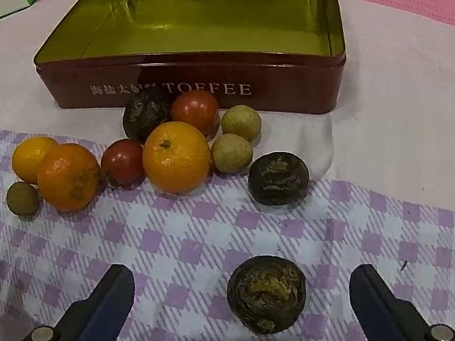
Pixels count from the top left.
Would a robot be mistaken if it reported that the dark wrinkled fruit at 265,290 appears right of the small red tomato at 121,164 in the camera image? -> no
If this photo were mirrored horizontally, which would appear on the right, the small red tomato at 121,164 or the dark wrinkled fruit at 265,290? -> the small red tomato
